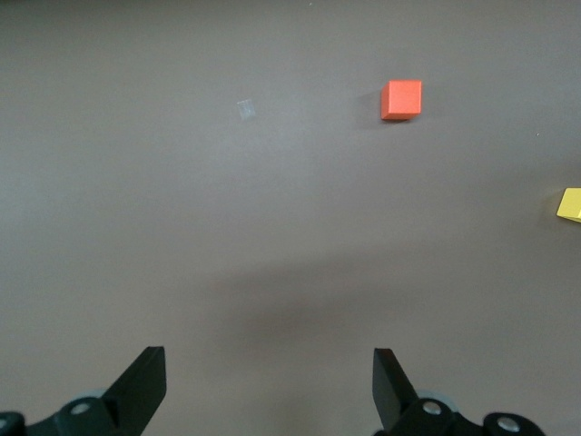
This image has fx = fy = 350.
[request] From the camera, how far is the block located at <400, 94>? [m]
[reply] 0.531 m.
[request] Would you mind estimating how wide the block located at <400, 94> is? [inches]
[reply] 2.3 in.
